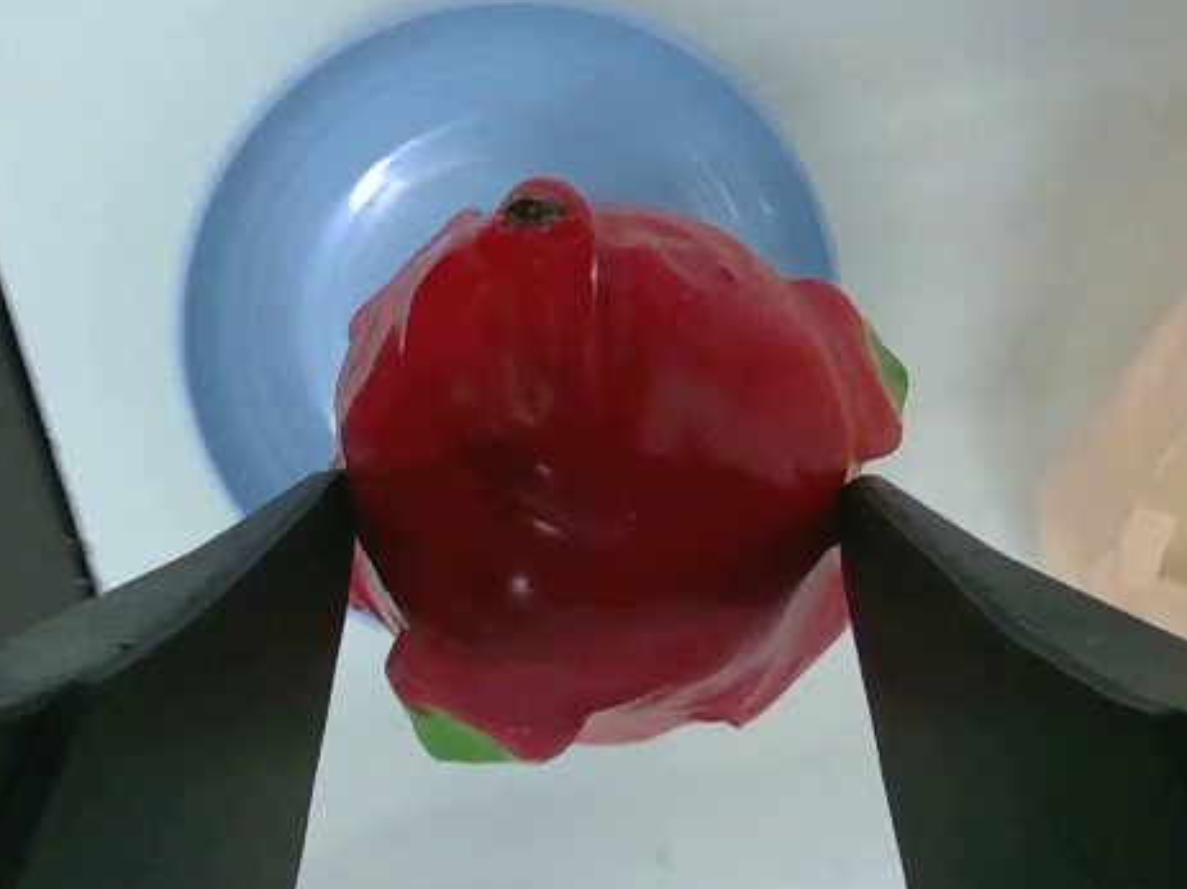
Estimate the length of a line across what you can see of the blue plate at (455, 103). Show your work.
True size ≈ 18.3 cm
Edges: (186, 321), (746, 97)
Size in pixels = √((746 - 186)² + (321 - 97)²) = 603 px
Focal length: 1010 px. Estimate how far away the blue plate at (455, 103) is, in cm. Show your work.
Depth = focal length × true size / size in pixels = 1010 × 18.3 / 603 = 30.7 cm
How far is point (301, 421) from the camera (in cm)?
31.5
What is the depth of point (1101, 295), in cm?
35.4
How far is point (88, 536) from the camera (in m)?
0.319
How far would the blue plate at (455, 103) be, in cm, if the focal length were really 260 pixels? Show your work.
Depth = focal length × true size / size in pixels = 260 × 18.3 / 603 = 7.9 cm
